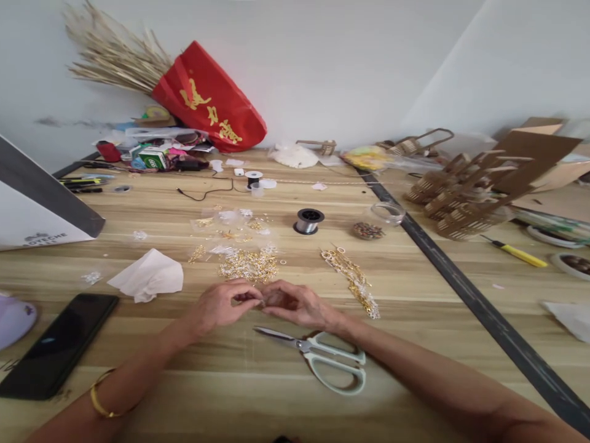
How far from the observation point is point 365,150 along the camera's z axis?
92.0 cm

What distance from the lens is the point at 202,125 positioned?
747mm

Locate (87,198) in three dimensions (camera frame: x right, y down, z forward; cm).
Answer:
(-64.8, -9.9, 49.1)

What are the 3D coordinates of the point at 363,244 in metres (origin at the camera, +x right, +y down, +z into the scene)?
(0.167, 0.078, 0.521)

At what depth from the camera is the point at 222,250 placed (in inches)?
16.61

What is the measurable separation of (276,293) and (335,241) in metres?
0.26

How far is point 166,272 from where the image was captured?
1.090 ft

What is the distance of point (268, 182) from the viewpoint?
27.12 inches

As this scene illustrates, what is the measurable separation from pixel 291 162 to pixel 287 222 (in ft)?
1.54

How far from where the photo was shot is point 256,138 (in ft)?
2.76

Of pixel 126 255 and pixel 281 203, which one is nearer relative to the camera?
pixel 126 255

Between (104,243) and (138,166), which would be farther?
(138,166)

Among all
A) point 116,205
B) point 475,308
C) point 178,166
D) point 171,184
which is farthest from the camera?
point 178,166

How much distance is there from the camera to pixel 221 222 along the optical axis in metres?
0.49

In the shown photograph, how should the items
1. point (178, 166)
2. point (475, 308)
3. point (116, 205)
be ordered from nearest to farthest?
point (475, 308), point (116, 205), point (178, 166)

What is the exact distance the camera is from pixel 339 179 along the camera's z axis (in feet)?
2.62

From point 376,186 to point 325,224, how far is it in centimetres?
36.7

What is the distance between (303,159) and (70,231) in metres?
0.84

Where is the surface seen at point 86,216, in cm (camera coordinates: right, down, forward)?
(-49.9, -1.6, 37.4)

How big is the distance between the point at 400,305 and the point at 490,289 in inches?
8.75

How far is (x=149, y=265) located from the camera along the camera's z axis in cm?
33.7

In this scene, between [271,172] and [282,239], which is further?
[271,172]

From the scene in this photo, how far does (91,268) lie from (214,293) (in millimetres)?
331
